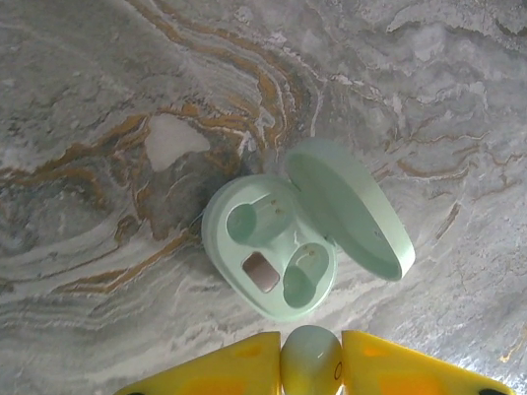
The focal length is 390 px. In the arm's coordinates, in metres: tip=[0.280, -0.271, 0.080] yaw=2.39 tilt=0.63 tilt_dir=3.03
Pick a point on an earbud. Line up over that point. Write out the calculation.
Earbud: pixel (311, 376)
Where the gripper would land: (308, 352)
Error right in the image ≈ -0.006 m
Error up in the image ≈ 0.000 m
Image right, in the arm's axes = (cos(yaw), sin(yaw)) = (cos(2.39), sin(2.39)) = (-0.731, 0.683)
Image up, in the arm's axes = (-sin(yaw), cos(yaw)) = (-0.683, -0.731)
Move = error right * image right + error up * image up = -0.006 * (-0.731, 0.683) + 0.000 * (-0.683, -0.731) = (0.004, -0.004) m
Goal = tip + move = (0.280, -0.271) + (0.004, -0.004) = (0.284, -0.275) m
Length of the move = sqrt(0.004^2 + (-0.004)^2) = 0.006 m
Lined up already (within 0.02 m)? 0.006 < 0.02, so yes
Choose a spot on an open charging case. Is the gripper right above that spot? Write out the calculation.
Open charging case: pixel (269, 251)
Where the gripper would land: (308, 352)
Error right in the image ≈ 0.011 m (as if seen from straight overhead; perspective puts the point's pixel left of the landing spot)
Error up in the image ≈ 0.014 m
Image right, in the arm's axes = (cos(yaw), sin(yaw)) = (cos(2.39), sin(2.39)) = (-0.731, 0.683)
Image up, in the arm's axes = (-sin(yaw), cos(yaw)) = (-0.683, -0.731)
Move = error right * image right + error up * image up = 0.011 * (-0.731, 0.683) + 0.014 * (-0.683, -0.731) = (-0.018, -0.003) m
Goal = tip + move = (0.280, -0.271) + (-0.018, -0.003) = (0.262, -0.274) m
Length of the move = sqrt((-0.018)^2 + (-0.003)^2) = 0.018 m
Lined up (within 0.02 m)? 0.018 < 0.02, so yes
